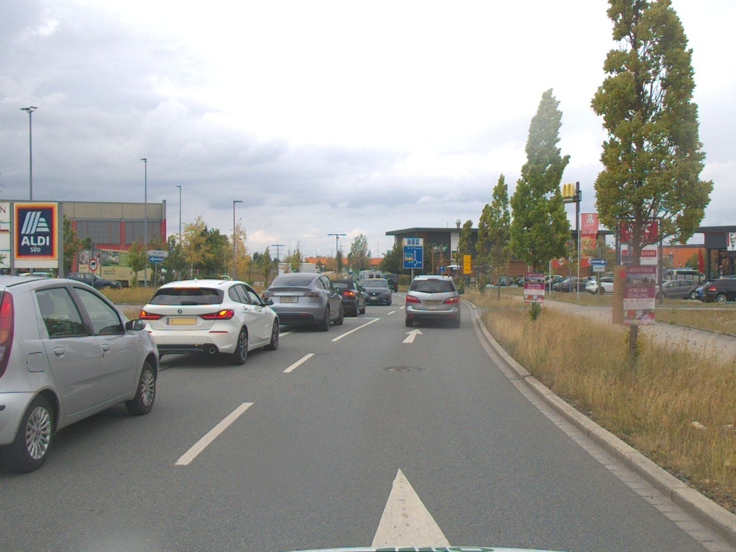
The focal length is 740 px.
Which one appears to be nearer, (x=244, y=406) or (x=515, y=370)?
(x=244, y=406)

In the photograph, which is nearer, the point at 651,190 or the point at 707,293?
the point at 651,190

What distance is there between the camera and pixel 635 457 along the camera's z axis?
612cm

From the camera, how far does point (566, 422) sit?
26.2 ft

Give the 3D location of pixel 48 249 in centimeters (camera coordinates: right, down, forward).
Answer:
(-1419, -115, 3362)

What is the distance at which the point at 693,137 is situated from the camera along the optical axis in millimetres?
10595

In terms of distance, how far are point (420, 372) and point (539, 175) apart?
11132mm

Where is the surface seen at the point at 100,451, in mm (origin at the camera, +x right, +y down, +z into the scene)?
(-2356, 1472, 6655)

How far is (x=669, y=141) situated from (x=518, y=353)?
4957 millimetres

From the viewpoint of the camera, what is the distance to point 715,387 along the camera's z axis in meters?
9.34

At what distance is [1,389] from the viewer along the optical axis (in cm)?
553

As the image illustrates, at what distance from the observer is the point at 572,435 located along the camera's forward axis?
24.5ft

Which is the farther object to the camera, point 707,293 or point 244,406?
point 707,293

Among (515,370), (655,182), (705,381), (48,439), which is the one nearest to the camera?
(48,439)

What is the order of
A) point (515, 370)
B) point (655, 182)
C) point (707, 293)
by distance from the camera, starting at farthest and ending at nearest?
point (707, 293)
point (515, 370)
point (655, 182)

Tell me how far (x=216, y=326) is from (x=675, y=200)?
755cm

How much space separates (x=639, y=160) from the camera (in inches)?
416

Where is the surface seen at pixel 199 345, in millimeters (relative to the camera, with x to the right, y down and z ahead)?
(-2782, 1099, 12430)

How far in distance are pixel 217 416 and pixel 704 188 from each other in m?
7.63

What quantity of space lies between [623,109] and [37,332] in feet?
28.6

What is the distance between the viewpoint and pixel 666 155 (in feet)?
34.8

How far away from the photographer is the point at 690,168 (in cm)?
1044

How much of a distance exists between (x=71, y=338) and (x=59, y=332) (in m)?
0.16
